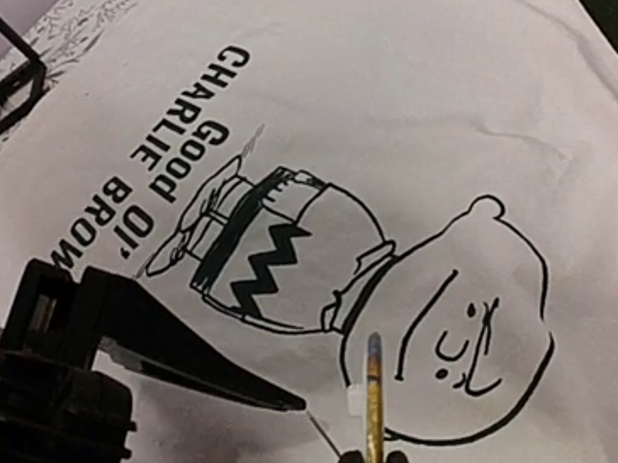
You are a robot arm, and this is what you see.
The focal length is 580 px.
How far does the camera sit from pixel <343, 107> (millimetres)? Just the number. 304
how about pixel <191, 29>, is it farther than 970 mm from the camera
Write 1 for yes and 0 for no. 0
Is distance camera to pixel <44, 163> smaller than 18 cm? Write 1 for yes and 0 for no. 0
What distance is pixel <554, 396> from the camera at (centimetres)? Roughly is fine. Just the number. 18
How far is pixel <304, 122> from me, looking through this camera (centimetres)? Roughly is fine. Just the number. 31
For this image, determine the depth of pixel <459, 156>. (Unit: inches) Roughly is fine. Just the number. 10
